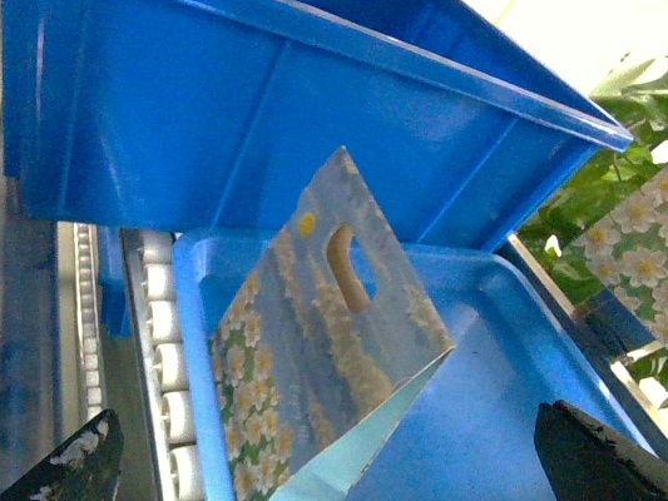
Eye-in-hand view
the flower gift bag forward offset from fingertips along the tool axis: 10.7 cm
